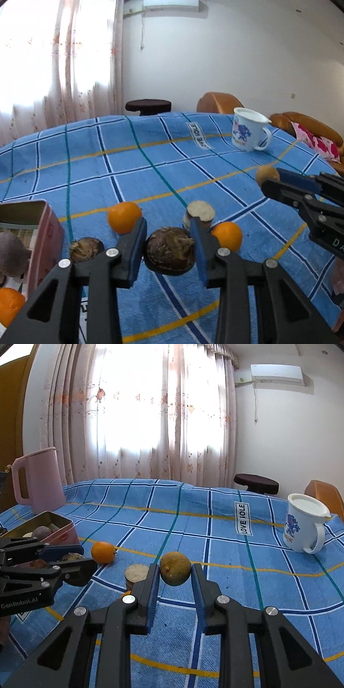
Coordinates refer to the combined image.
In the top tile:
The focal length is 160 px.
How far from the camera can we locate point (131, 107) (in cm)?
188.5

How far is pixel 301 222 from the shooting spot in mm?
181

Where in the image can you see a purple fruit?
(7, 254)

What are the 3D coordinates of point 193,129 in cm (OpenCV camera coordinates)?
(5.3, -10.9, 39.9)

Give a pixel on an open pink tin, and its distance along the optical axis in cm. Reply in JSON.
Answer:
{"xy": [48, 232], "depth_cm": 12.0}

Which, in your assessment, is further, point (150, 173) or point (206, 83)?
point (206, 83)

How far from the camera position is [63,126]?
1.022 ft

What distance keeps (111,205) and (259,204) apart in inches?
8.44

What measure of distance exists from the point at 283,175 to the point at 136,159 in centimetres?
25.2

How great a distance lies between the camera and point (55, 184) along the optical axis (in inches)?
9.05

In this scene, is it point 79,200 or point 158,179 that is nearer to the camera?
point 79,200

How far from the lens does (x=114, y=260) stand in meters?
0.069

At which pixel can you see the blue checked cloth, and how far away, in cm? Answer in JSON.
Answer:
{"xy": [146, 163], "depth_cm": 29.9}

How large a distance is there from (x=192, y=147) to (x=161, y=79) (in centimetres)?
223.6

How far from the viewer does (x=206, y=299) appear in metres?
0.110

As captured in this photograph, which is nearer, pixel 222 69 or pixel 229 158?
pixel 229 158

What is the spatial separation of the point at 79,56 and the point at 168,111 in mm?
1309

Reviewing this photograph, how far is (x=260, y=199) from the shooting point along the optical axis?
227mm

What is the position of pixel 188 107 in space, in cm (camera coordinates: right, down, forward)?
(25.6, -99.3, 234.7)
